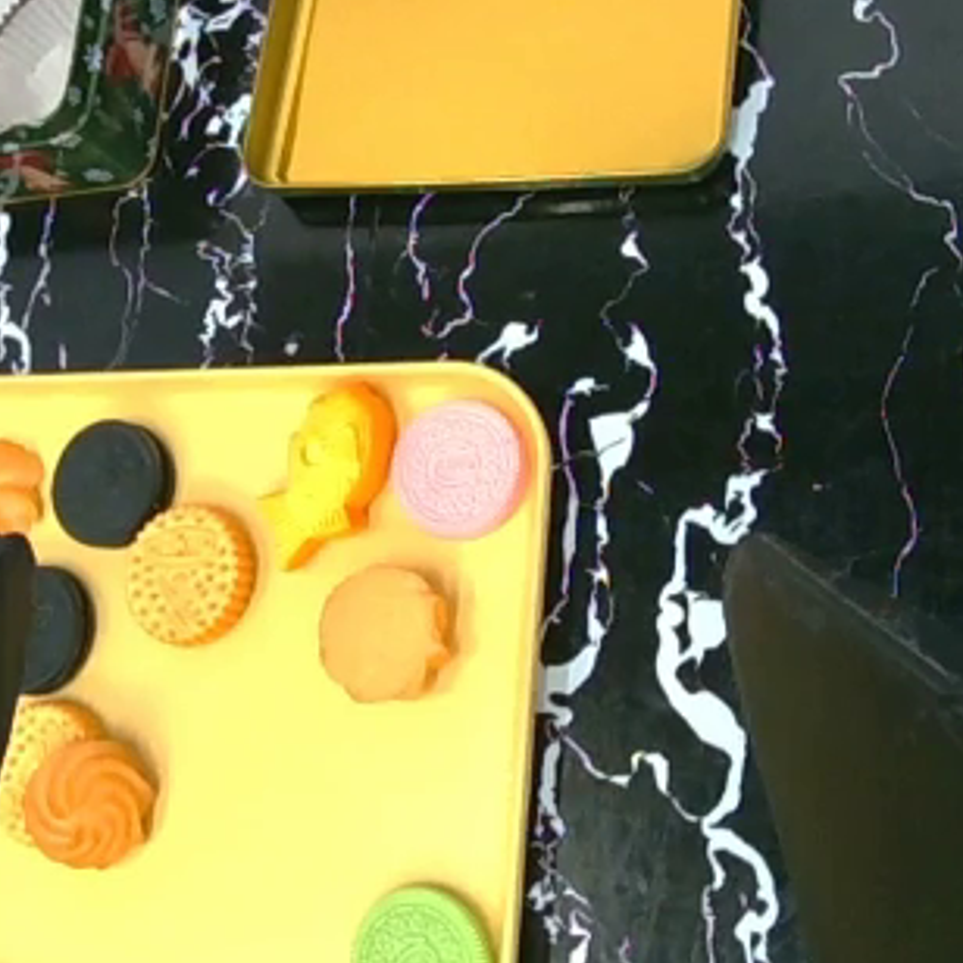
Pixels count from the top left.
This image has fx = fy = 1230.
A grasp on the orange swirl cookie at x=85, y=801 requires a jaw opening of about 0.043 m.
